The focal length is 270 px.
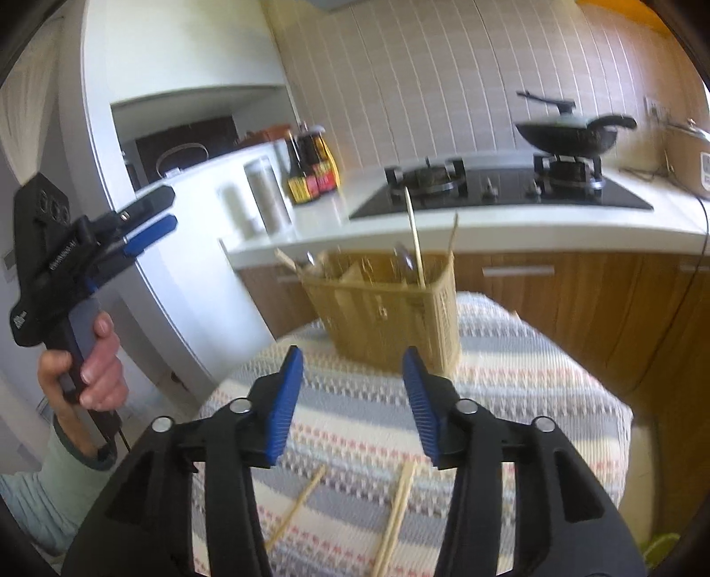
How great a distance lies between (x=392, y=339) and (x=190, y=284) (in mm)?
532

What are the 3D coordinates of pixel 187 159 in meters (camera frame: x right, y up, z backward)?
(-0.593, 0.462, -0.760)

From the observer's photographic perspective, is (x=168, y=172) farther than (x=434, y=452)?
Yes

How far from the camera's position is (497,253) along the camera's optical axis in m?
0.43

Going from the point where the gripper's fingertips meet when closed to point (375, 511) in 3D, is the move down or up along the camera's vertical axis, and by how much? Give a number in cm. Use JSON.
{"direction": "down", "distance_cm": 18.5}

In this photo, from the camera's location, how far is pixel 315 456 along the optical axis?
0.28 meters

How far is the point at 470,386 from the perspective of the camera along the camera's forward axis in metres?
0.30

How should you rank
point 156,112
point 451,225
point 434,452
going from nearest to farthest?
point 434,452, point 451,225, point 156,112

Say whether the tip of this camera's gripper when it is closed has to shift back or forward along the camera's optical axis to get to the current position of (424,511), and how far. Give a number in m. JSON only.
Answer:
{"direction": "forward", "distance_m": 0.062}

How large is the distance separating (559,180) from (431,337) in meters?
0.57

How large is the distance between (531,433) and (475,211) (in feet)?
1.56

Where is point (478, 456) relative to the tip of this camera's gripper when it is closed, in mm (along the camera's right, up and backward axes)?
(31, -7, 73)

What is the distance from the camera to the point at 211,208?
64.3cm

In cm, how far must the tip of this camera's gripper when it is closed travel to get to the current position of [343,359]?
28.6

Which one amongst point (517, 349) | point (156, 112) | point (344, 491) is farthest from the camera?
point (156, 112)

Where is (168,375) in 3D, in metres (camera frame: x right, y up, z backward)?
(-0.894, -0.417, -1.047)

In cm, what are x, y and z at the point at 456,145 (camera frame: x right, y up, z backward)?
(37.0, 51.7, -84.1)

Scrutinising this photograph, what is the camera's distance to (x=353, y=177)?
41.76 inches

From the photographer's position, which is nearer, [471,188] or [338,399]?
[338,399]

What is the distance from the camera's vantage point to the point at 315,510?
0.22m

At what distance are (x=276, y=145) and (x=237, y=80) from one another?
11.78 inches

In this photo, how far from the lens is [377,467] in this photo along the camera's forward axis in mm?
249

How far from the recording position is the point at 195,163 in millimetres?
786

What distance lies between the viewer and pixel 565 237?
355mm

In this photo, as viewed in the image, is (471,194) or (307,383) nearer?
(307,383)

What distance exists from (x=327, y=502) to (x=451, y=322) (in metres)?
0.25

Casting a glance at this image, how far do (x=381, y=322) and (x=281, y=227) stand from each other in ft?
1.55
